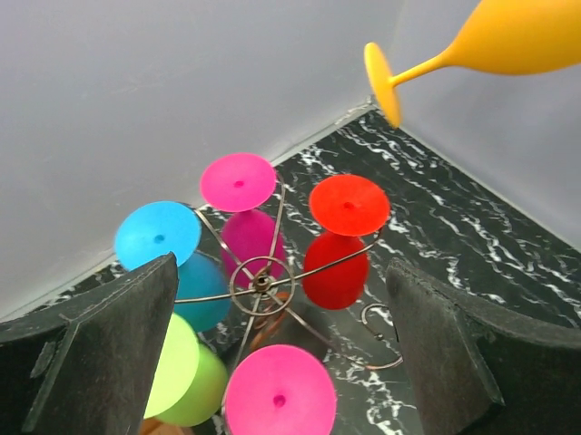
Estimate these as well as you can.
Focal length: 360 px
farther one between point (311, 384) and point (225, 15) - point (225, 15)
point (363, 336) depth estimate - 0.602 m
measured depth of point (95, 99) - 0.508 m
